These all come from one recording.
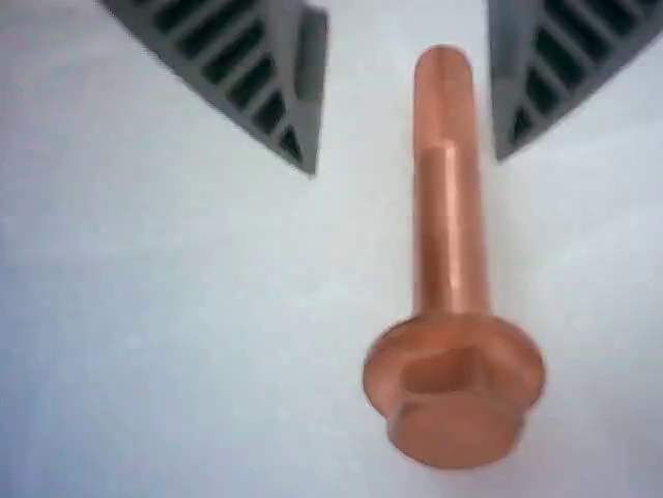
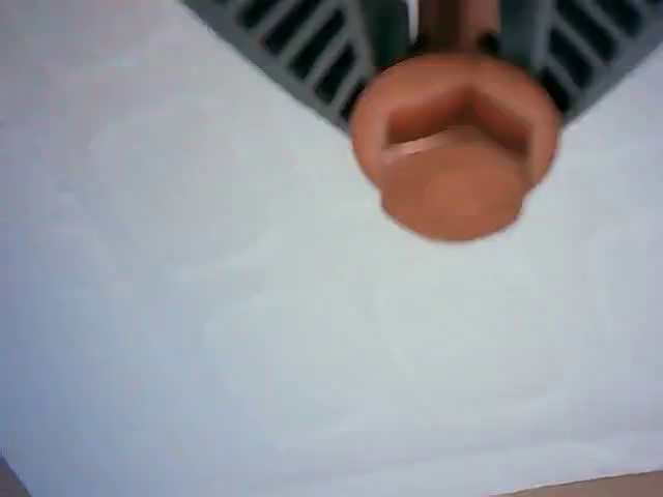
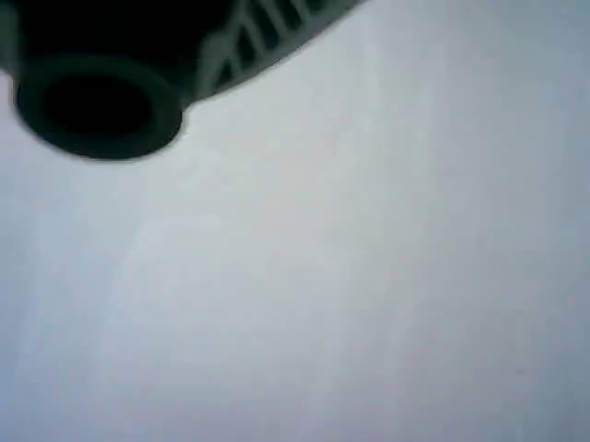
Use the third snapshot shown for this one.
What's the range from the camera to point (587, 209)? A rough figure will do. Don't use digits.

twenty-four centimetres

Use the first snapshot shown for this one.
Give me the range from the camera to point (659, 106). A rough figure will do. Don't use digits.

twelve centimetres

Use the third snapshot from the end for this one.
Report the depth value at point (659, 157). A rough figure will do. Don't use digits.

fourteen centimetres

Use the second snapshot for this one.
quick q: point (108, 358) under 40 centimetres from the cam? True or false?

true

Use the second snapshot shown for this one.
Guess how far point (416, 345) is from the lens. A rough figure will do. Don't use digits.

twenty-six centimetres

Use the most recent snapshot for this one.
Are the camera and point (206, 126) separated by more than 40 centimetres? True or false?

false

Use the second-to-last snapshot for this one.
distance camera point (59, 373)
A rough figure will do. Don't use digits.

twenty centimetres

